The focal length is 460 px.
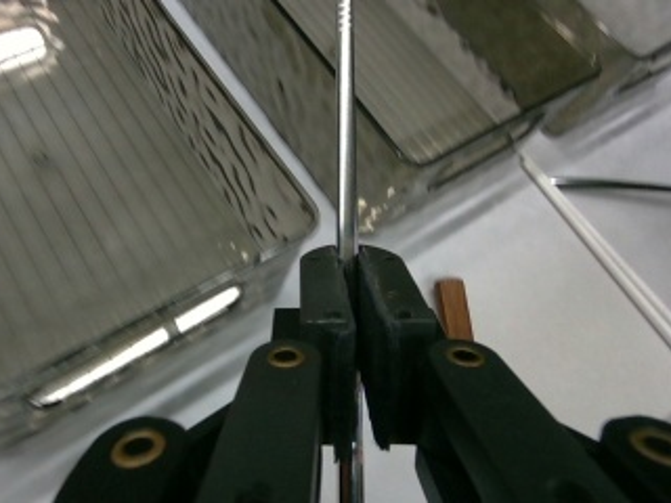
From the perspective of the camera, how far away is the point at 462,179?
0.28m

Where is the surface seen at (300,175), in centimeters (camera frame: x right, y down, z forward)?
(-2.1, -4.6, 27.5)

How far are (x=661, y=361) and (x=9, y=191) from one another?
38.1 centimetres

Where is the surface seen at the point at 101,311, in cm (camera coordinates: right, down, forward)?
(-11.2, 2.9, 21.1)

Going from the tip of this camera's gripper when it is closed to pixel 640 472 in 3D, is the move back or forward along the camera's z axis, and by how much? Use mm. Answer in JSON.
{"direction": "back", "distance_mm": 69}

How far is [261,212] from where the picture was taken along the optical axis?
0.22 meters

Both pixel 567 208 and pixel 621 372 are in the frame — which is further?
pixel 567 208

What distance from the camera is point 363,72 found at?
1.058 feet

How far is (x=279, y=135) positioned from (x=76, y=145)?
0.382 ft

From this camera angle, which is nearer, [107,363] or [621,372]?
[107,363]

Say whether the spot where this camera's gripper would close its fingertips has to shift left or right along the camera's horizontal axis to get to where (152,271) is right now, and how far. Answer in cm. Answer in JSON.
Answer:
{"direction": "left", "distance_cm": 9.6}

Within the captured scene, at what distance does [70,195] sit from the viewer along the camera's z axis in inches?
9.07

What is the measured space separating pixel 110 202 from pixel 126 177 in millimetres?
18

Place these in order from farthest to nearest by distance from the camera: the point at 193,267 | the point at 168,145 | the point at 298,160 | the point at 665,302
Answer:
1. the point at 665,302
2. the point at 298,160
3. the point at 168,145
4. the point at 193,267

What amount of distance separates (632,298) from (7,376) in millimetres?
350

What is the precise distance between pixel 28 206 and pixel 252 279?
13.5 cm

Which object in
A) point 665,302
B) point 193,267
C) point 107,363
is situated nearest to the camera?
point 107,363

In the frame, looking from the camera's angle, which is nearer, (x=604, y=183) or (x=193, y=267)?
(x=193, y=267)

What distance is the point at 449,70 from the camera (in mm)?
345

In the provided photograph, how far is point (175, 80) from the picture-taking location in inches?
9.09

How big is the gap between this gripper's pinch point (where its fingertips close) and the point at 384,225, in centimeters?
15.4

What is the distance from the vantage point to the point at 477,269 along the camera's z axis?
0.913 ft

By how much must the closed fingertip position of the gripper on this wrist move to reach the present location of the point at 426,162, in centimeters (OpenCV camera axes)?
(3.7, -4.7, 8.9)

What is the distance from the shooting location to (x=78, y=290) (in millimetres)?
213

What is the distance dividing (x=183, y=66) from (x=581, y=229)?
268mm

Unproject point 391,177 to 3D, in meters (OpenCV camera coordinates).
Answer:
(0.025, -0.035, 0.213)

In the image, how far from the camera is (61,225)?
0.22m
